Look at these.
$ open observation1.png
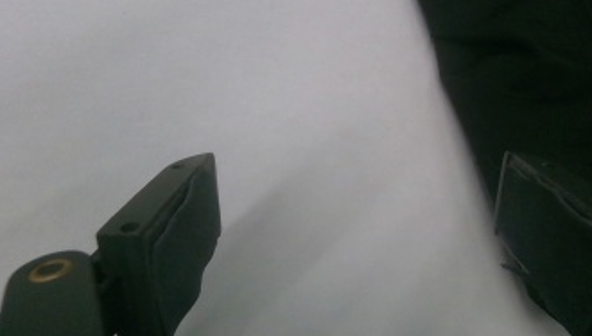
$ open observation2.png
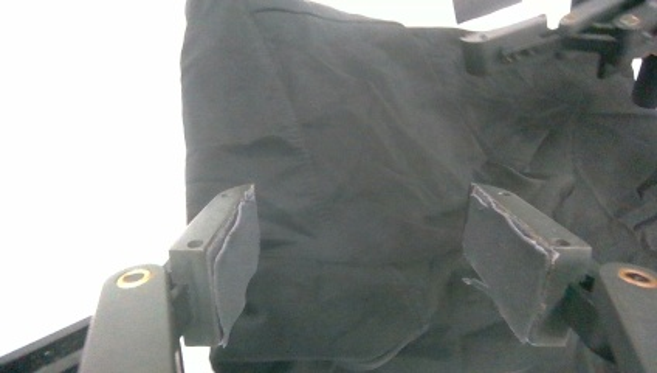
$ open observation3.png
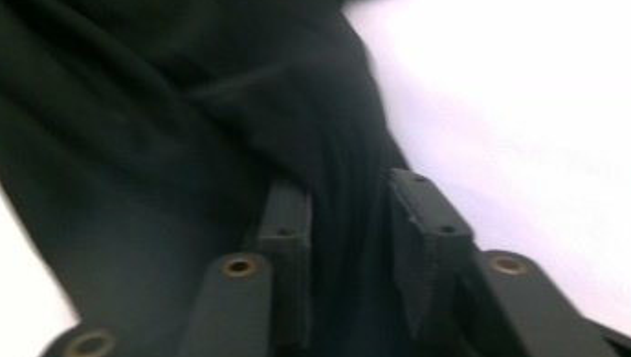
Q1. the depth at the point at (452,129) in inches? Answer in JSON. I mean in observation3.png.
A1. {"value_in": 6.0}

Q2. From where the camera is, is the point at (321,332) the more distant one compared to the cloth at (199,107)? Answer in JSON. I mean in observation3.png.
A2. {"value": false}

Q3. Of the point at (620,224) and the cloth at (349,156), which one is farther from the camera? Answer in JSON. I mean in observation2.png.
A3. {"value": "point at (620,224)"}

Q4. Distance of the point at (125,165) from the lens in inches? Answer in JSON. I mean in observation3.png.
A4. {"value_in": 4.6}

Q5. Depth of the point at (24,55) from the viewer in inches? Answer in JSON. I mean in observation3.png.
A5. {"value_in": 5.1}

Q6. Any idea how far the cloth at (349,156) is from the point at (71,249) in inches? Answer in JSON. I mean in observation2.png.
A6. {"value_in": 5.3}

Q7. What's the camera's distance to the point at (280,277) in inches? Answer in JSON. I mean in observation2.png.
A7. {"value_in": 6.1}

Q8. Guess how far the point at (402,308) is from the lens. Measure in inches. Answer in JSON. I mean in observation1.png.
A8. {"value_in": 5.5}

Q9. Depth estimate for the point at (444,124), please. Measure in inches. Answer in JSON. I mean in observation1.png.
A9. {"value_in": 6.8}

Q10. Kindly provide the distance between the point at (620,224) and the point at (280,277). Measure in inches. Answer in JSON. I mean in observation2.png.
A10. {"value_in": 9.1}

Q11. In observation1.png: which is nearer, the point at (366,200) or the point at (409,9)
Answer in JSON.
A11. {"value": "point at (366,200)"}

